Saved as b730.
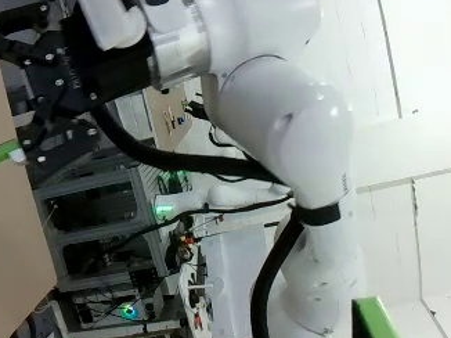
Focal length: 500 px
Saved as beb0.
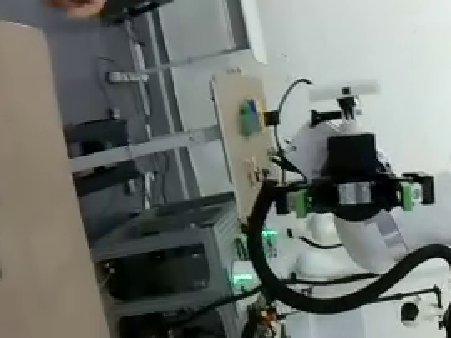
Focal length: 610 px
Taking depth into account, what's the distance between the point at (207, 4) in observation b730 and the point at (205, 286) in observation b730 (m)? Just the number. 2.32
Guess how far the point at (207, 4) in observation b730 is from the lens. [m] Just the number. 0.42
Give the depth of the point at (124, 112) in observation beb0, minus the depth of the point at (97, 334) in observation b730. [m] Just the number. 0.97
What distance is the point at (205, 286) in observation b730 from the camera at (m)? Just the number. 2.61
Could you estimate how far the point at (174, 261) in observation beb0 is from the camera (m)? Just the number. 2.73
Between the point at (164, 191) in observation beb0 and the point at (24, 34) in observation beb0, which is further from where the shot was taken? point at (164, 191) in observation beb0
